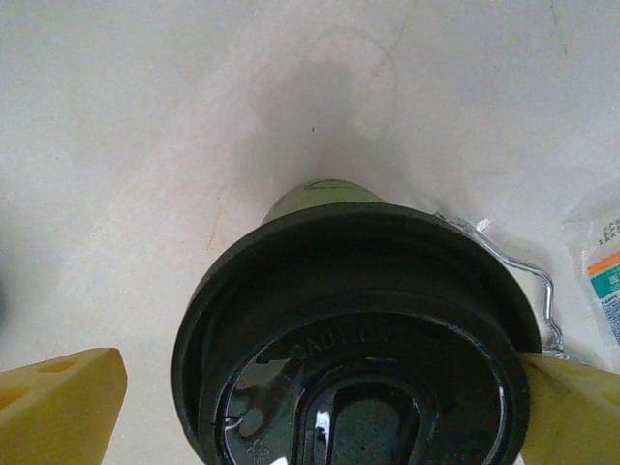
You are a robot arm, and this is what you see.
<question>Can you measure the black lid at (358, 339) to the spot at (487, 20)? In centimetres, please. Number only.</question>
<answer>15.4</answer>
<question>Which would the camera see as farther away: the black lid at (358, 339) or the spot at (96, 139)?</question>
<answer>spot at (96, 139)</answer>
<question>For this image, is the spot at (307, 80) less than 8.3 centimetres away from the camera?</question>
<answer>no</answer>
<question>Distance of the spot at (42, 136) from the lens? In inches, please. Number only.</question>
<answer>7.1</answer>
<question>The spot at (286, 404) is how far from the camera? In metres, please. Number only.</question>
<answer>0.082</answer>
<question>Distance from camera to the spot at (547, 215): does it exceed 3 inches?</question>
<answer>yes</answer>
